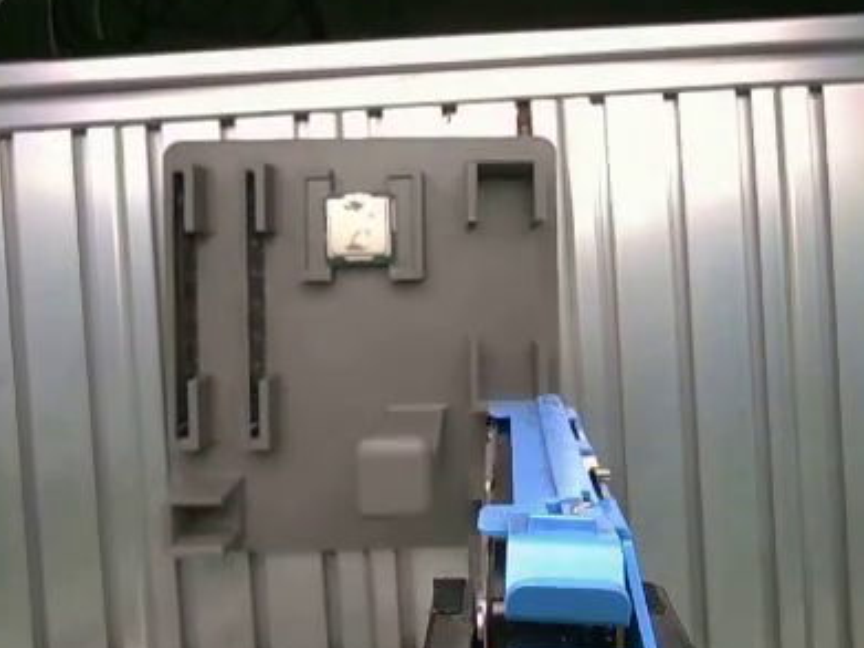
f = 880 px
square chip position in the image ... <356, 226>
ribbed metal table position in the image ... <856, 317>
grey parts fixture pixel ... <361, 383>
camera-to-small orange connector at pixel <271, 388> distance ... No small orange connector in this image.
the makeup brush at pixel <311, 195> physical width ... Not in view.
